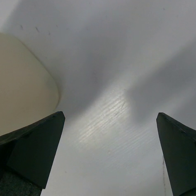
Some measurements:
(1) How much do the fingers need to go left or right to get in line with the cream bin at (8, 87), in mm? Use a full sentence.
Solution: The off-center distance of the cream bin at (8, 87) from the gripper centerline is 122 mm to the left.
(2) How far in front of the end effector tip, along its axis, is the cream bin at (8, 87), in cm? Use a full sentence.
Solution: Counting only the direction the gripper points, the cream bin at (8, 87) is ahead of the jaw tips by 4.7 cm.
